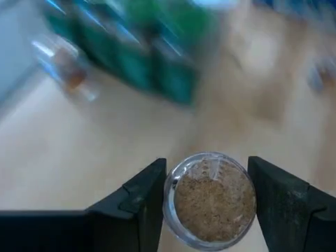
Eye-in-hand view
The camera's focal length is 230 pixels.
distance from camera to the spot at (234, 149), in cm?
27.9 centimetres

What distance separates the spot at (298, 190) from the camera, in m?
0.067 metres

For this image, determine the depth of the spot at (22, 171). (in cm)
23.0 centimetres

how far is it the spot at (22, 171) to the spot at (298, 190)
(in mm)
245 millimetres

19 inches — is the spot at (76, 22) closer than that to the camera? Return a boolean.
True

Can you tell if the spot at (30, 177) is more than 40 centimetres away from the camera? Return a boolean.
False

